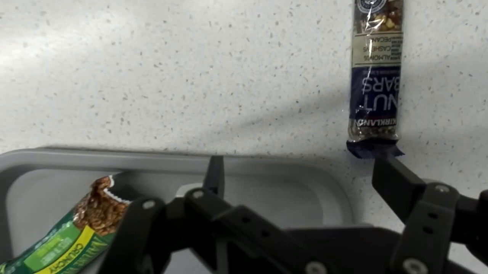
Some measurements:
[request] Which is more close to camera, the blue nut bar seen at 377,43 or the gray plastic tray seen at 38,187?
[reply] Looks like the blue nut bar.
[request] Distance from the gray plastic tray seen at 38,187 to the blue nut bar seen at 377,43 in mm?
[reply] Roughly 284 millimeters in a straight line.
